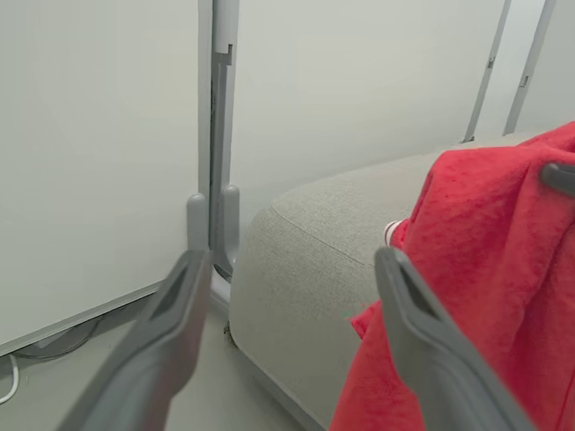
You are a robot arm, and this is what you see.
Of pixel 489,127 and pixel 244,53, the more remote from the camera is pixel 489,127.
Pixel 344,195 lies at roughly 57cm from the camera.
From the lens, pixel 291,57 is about 84cm away.
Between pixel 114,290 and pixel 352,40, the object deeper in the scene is pixel 352,40.
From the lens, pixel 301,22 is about 83cm away.
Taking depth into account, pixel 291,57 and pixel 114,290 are 54cm apart.
